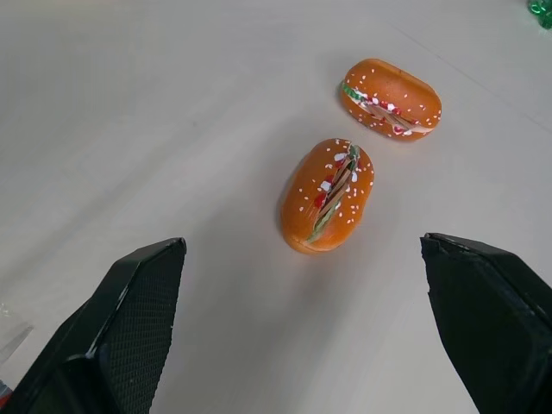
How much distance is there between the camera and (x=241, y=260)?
192 mm

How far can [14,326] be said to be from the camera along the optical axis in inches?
6.04

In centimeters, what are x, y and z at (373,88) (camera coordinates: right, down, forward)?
(7.4, -8.7, 24.6)

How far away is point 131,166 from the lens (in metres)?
0.201

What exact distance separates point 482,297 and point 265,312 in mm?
126

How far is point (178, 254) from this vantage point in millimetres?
97

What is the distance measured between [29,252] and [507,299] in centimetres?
19.7

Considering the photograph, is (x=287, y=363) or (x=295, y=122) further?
(x=295, y=122)

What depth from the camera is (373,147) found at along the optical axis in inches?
10.10

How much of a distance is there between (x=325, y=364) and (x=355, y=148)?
12.8cm

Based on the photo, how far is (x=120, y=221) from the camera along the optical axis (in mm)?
185

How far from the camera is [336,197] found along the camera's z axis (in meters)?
0.197

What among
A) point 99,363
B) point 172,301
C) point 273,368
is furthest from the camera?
point 273,368

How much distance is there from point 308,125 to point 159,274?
0.194m

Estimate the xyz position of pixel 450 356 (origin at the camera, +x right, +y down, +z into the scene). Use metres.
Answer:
(0.043, 0.036, 0.081)

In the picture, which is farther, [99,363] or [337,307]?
[337,307]

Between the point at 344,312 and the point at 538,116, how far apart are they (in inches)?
11.81

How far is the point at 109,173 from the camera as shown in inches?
7.71

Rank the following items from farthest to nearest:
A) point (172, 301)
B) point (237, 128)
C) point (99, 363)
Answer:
point (237, 128) > point (172, 301) > point (99, 363)

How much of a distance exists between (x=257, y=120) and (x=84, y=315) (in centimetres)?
19.8

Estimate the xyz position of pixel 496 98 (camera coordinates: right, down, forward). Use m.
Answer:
(0.217, -0.105, 0.324)

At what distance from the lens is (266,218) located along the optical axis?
0.684ft
